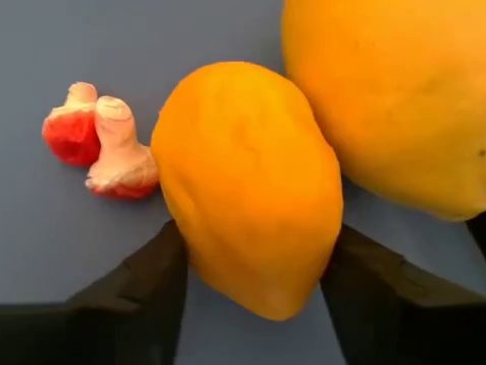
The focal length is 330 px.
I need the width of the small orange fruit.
4.8 centimetres
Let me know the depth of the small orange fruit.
8.0 centimetres
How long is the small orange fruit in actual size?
7.3 centimetres
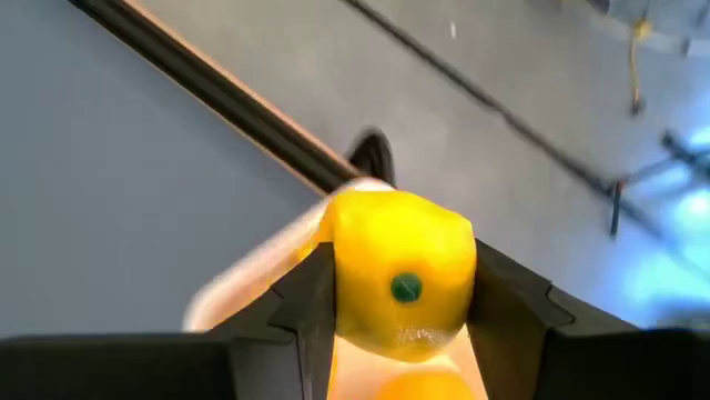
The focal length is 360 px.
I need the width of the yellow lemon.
3.3 centimetres
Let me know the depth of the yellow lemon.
8.5 centimetres
